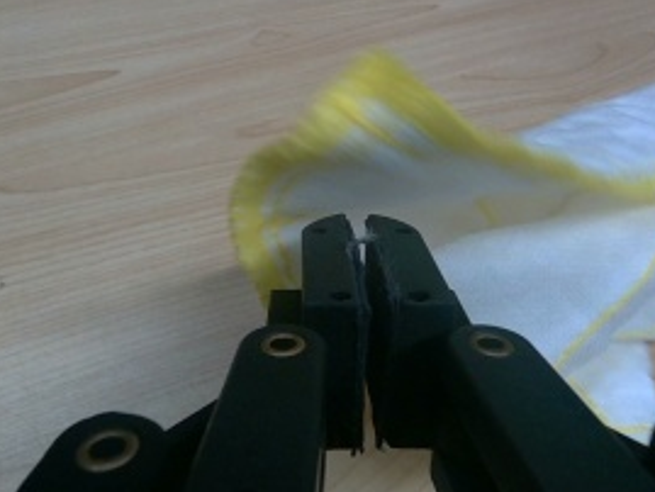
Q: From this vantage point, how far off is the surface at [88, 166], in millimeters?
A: 194 millimeters
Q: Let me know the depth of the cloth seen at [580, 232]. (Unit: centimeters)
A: 20.1 centimeters
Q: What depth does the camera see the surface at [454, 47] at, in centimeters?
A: 27.4 centimeters
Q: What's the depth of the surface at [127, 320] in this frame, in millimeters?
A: 163 millimeters
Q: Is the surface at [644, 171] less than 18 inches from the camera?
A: yes
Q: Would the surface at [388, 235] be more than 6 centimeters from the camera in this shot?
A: yes
